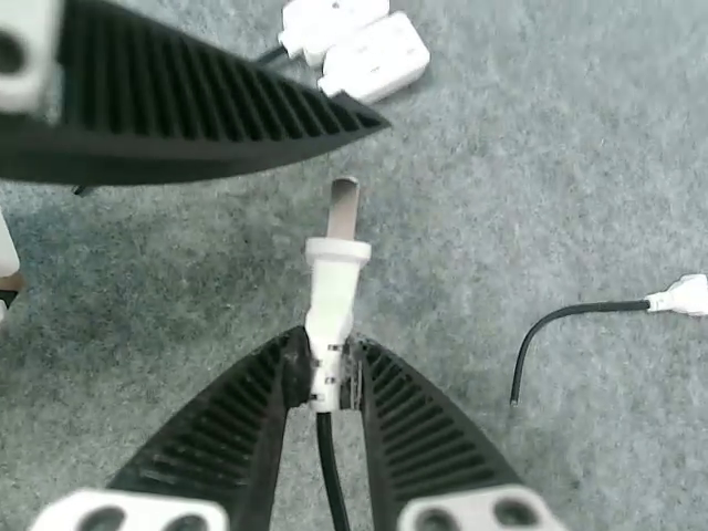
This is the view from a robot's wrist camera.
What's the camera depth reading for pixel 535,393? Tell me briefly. Close to 26.6 centimeters.
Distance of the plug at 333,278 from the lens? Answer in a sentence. Its depth is about 12.2 centimeters.
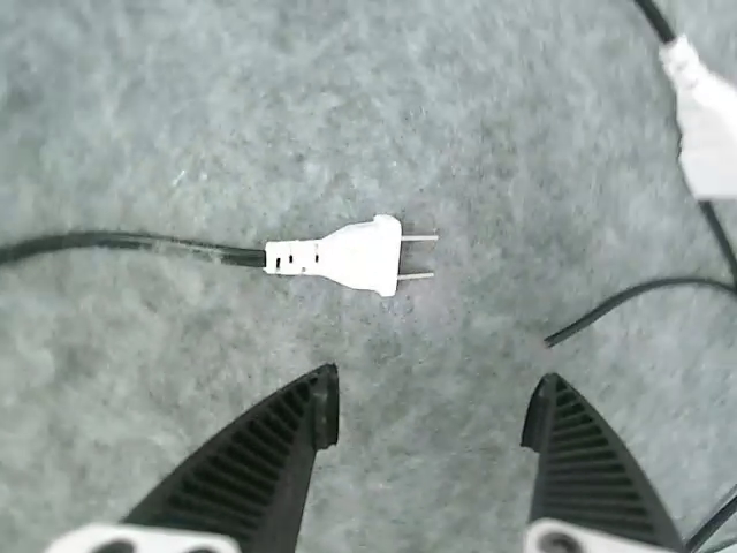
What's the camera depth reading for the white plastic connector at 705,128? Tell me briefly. Close to 19.5 centimeters.
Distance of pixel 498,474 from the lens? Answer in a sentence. Its depth is about 20.9 centimeters.
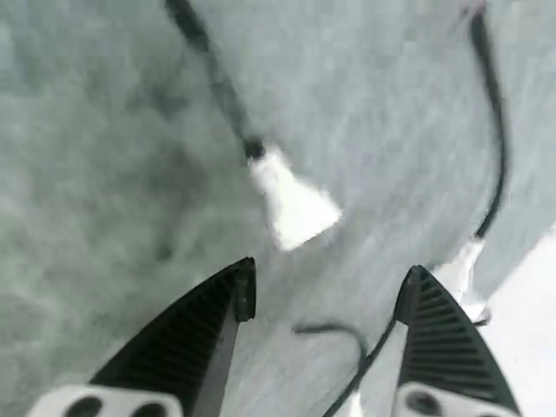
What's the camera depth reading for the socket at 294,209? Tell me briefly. Close to 16.1 centimeters.
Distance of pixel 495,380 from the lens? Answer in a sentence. Its depth is about 8.0 centimeters.
